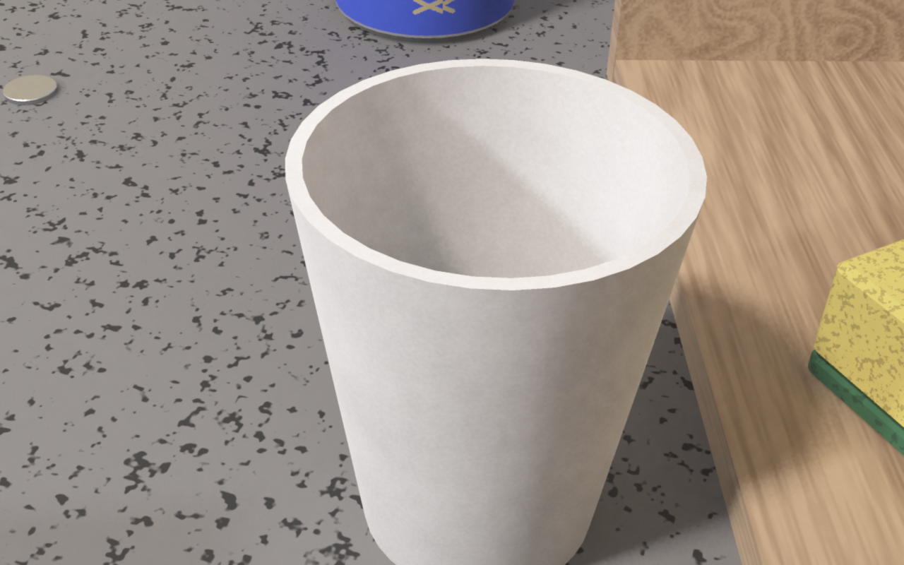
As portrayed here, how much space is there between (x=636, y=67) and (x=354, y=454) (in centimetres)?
22.2

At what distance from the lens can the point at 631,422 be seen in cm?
28.5

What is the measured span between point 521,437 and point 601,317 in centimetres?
3.1

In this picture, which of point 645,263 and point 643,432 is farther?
point 643,432

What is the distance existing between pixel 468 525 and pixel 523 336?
0.187 feet

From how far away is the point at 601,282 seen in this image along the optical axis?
0.18 meters

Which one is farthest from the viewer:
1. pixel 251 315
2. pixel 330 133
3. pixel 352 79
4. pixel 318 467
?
pixel 352 79

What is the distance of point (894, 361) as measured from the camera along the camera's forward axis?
25.4 centimetres

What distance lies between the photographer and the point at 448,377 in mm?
193

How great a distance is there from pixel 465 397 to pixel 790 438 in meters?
0.10

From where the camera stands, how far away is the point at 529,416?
20.0 centimetres

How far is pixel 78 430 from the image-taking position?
279 mm

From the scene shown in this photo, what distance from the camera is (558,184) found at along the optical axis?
24.3 cm

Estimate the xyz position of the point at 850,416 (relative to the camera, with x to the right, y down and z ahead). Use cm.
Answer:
(9.6, 3.2, 27.1)

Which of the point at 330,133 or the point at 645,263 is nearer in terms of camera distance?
the point at 645,263

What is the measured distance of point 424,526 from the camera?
0.23 metres

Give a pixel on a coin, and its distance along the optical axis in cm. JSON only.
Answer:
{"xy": [30, 90], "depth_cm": 40.5}

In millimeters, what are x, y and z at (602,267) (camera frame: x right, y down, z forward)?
(24, -2, 181)
